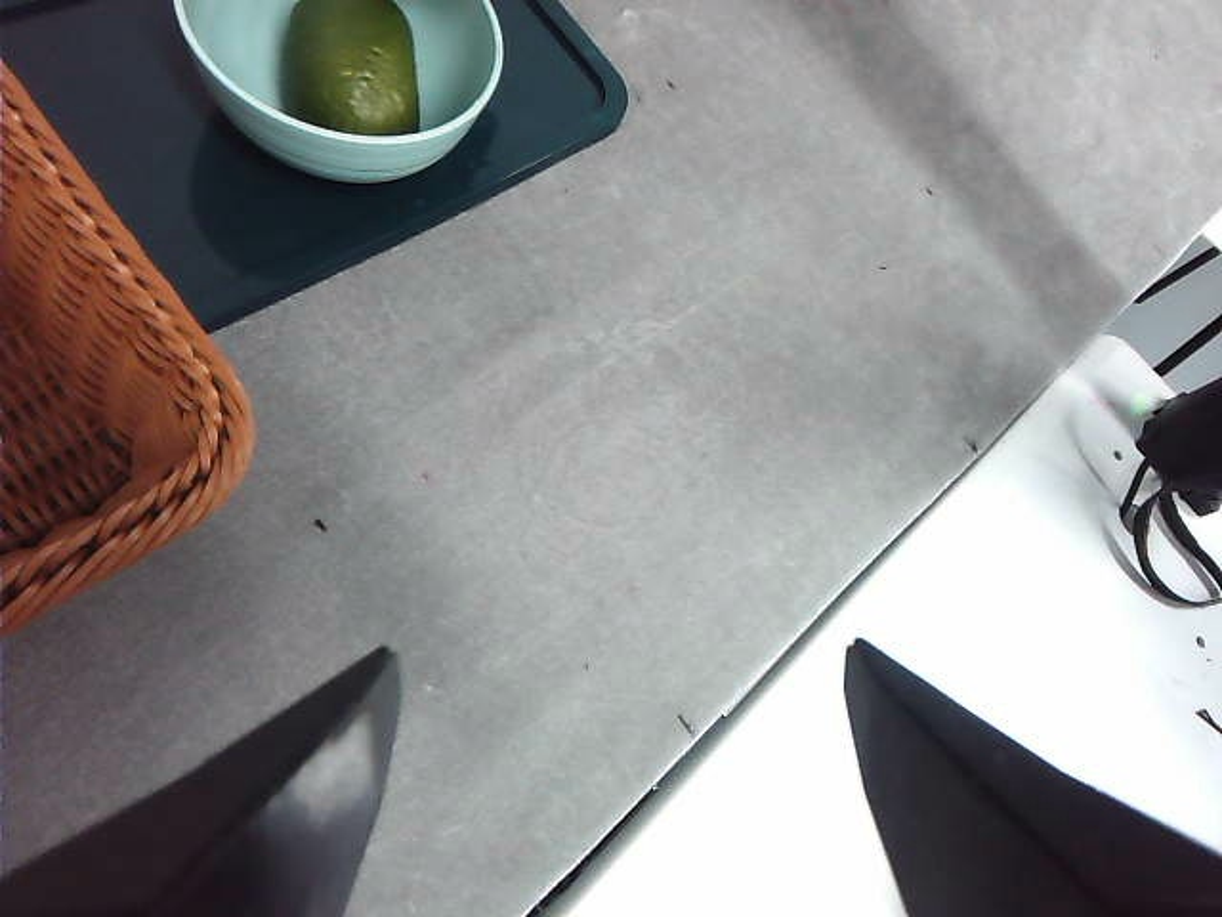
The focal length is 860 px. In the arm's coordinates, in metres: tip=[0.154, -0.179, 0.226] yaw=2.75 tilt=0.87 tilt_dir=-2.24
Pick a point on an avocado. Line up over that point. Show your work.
Avocado: pixel (354, 62)
Spot straight below the gripper: (441, 802)
Error right in the picture: about -0.067 m
Error up in the picture: about 0.267 m
Picture right, in the arm's axes = (cos(yaw), sin(yaw)) = (cos(2.75), sin(2.75)) = (-0.924, 0.382)
Picture up, in the arm's axes = (-sin(yaw), cos(yaw)) = (-0.382, -0.924)
Move = error right * picture right + error up * picture up = -0.067 * (-0.924, 0.382) + 0.267 * (-0.382, -0.924) = (-0.040, -0.272) m
Target = tip + move = (0.154, -0.179) + (-0.040, -0.272) = (0.114, -0.451) m
Distance to move = sqrt((-0.040)^2 + (-0.272)^2) = 0.275 m
Lined up before moving (within 0.02 m)? 0.275 >= 0.02, so no
